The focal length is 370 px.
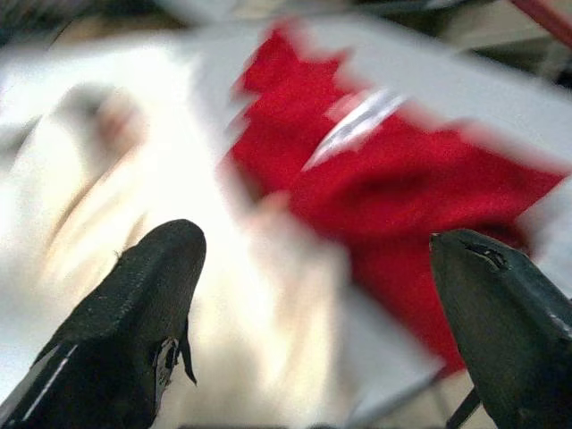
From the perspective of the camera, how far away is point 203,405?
0.154 m

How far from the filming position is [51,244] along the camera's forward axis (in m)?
0.217

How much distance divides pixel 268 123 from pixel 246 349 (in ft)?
0.635

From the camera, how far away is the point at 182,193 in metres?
0.248

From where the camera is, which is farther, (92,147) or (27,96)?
(27,96)

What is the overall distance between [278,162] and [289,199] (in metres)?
0.044

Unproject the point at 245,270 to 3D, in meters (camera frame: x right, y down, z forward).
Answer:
(-0.023, 0.029, 0.190)

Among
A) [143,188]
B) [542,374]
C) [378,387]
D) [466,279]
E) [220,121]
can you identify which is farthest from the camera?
[220,121]

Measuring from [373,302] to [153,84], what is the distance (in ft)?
1.162

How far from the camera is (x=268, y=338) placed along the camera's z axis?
169mm

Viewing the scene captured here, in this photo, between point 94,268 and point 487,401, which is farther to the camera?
point 94,268

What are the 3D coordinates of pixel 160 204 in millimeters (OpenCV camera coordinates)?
(-86, -8, 240)

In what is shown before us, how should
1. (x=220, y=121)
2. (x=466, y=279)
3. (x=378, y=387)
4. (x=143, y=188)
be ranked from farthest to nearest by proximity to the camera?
(x=220, y=121) > (x=143, y=188) > (x=378, y=387) > (x=466, y=279)

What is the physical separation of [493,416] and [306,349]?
101mm

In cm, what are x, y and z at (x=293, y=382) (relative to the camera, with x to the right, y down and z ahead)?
(0.2, 7.2, 15.7)

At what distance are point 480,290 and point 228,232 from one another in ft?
0.508

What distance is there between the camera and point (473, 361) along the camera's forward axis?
7.9 centimetres

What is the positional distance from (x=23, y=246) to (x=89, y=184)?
2.33 inches

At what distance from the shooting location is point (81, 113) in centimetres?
30.9

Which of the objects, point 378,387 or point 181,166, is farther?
point 181,166

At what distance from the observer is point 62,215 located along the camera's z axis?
9.01 inches

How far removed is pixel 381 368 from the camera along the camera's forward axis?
190 millimetres

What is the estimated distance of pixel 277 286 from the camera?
18.3 centimetres
